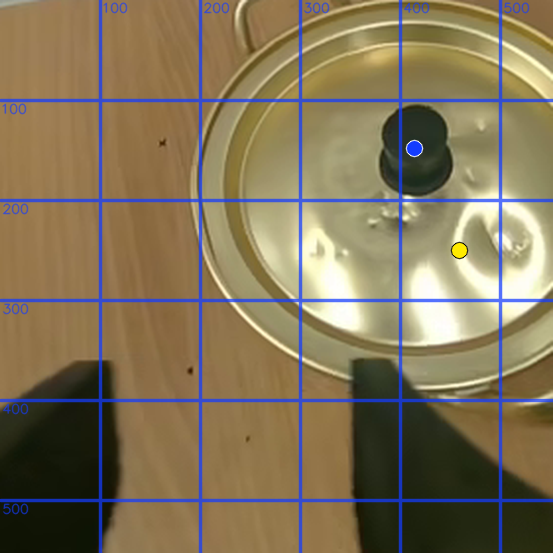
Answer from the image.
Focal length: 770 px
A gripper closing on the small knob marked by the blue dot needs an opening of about 24 millimetres.
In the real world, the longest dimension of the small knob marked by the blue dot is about 34 millimetres.
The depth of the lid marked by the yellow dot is 276 millimetres.
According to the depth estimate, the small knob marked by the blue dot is 267 millimetres from the camera.
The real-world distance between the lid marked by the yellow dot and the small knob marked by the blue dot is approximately 41 millimetres.
